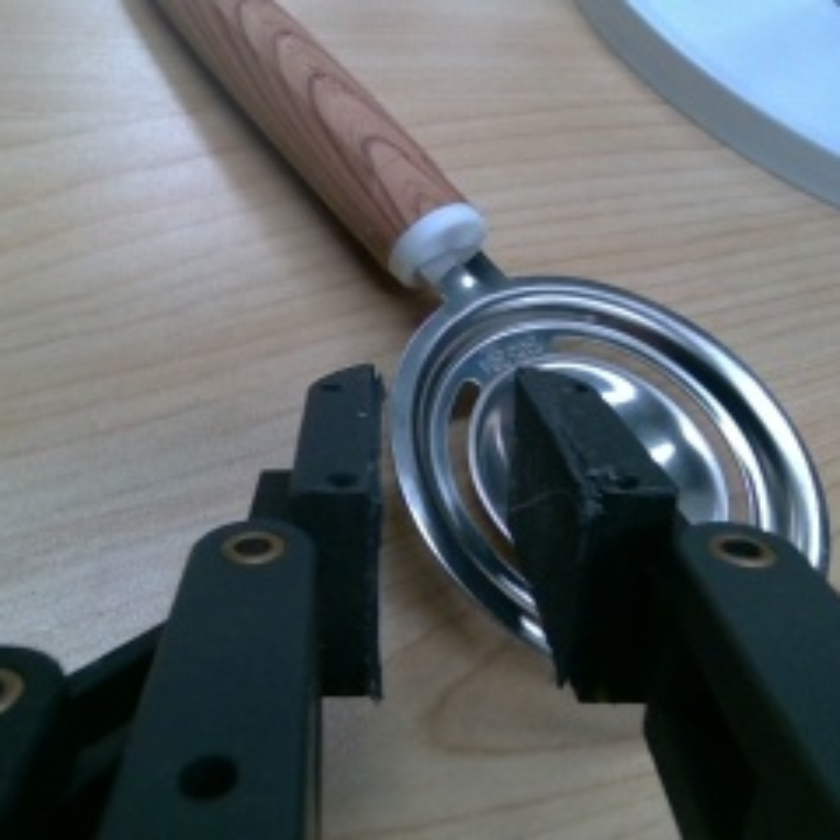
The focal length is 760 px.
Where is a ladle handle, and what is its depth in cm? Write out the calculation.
Position in the image: (327, 124)
Endpoints: (284, 156), (360, 88)
Size in the image = √((360 - 284)² + (156 - 88)²) = 102 px
True size ≈ 1.9 cm
Distance from the camera = focal length · true size / size in the image = 760 · 1.9 / 102 = 14.2 cm
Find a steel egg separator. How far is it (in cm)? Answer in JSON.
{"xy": [565, 323], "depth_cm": 13.8}
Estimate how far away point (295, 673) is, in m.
0.056
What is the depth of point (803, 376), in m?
0.163
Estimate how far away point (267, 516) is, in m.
0.081
